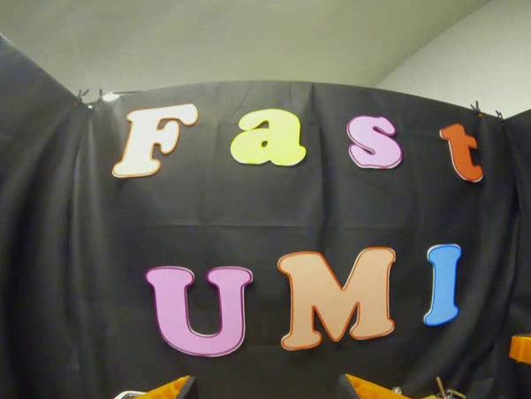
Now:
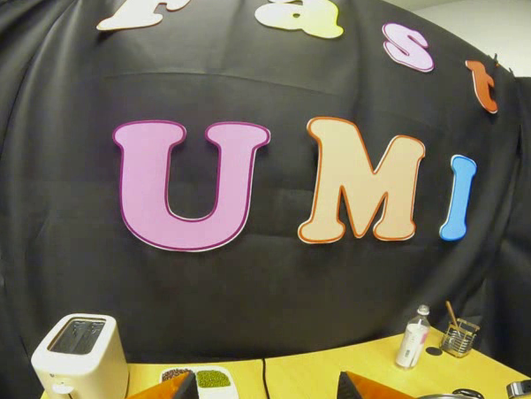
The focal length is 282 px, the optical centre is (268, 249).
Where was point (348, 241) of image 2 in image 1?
[328, 344]
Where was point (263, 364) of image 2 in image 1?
out of view
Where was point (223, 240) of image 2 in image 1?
[229, 349]
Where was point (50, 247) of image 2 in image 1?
[112, 347]
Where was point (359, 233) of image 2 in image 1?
[336, 337]
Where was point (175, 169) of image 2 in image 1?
[191, 301]
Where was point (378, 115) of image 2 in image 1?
[345, 233]
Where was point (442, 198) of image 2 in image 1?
[423, 290]
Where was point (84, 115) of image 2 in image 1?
[122, 258]
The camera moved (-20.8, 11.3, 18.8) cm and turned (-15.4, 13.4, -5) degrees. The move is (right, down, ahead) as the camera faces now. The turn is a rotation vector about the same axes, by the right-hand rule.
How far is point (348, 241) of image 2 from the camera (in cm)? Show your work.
In image 1: (328, 344)
Lens distortion: too large to triangulate
Estimated depth ~ 61.5 cm
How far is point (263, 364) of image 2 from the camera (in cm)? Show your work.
In image 1: out of view, so can't triangulate
Estimated depth ~ 61.4 cm
